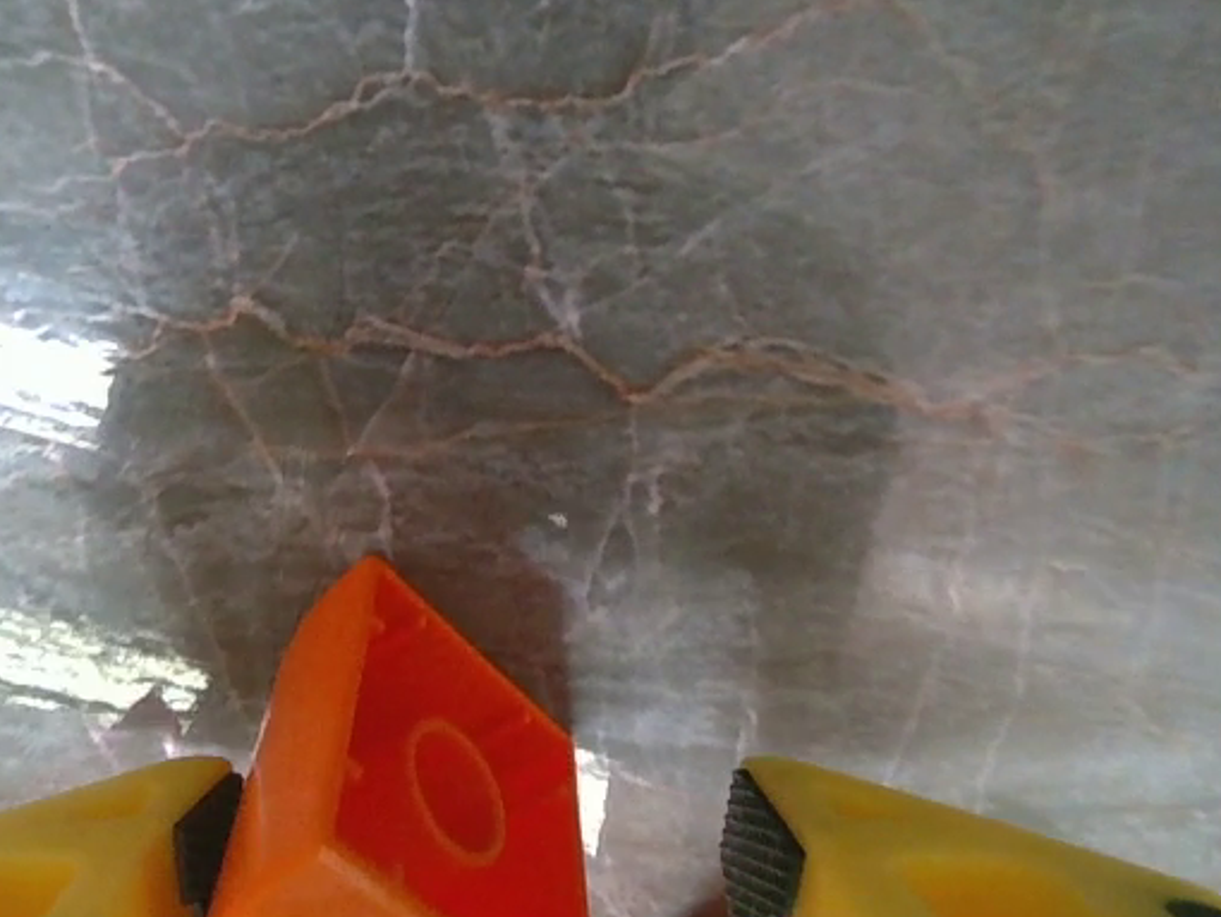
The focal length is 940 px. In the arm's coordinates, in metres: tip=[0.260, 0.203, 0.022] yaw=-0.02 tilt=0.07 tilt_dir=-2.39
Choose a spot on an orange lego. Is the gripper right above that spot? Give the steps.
Orange lego: at (401, 887)
Going straight down, the gripper lands at: (488, 746)
Gap right in the image ~ -0.004 m
Gap up in the image ~ 0.018 m (measured in the arm's xy plane; from this camera angle, the point appears below the landing spot)
Image right, in the arm's axes = (cos(yaw), sin(yaw)) = (cos(-0.02), sin(-0.02)) = (1.000, -0.020)
Image up, in the arm's axes = (-sin(yaw), cos(yaw)) = (0.020, 1.000)
Move = gap right * image right + gap up * image up = -0.004 * (1.000, -0.020) + 0.018 * (0.020, 1.000) = (-0.004, 0.018) m
Target = tip + move = (0.260, 0.203) + (-0.004, 0.018) = (0.256, 0.221) m
Length of the move = sqrt((-0.004)**2 + 0.018**2) = 0.018 m
Lined up (within 0.02 m)? 0.018 < 0.02, so yes
